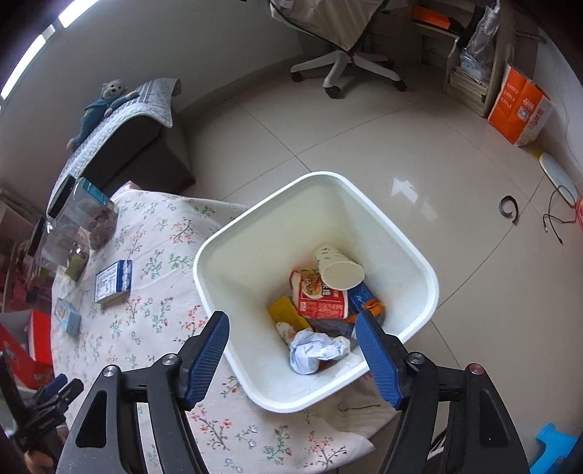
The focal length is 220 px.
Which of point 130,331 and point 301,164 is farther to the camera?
point 301,164

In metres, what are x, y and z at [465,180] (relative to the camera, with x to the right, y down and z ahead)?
(0.520, -0.229, 0.502)

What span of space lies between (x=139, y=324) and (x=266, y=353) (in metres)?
0.19

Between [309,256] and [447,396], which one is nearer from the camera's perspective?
[447,396]

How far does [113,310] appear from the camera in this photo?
0.28 meters

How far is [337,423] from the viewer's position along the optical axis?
262mm

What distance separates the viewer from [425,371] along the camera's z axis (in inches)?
2.46

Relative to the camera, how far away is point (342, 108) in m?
0.74

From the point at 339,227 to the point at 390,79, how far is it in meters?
0.93

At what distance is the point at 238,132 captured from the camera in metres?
0.82

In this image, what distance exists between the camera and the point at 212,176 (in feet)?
2.40

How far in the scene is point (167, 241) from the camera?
29.8 centimetres

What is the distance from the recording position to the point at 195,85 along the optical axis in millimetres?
859

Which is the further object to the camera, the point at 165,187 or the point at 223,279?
the point at 165,187

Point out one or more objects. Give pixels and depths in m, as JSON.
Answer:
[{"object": "red snack wrapper", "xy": [321, 295], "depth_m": 0.380}, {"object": "white plastic square waste bin", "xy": [430, 288], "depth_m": 0.192}, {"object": "crumpled pale blue paper ball", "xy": [315, 352], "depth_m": 0.334}, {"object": "white paper cup", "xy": [339, 268], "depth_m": 0.364}]

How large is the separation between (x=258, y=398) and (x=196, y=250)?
210 millimetres

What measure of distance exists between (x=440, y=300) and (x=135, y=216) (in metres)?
0.66

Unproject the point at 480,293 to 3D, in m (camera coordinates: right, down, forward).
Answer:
(0.442, 0.088, 0.386)
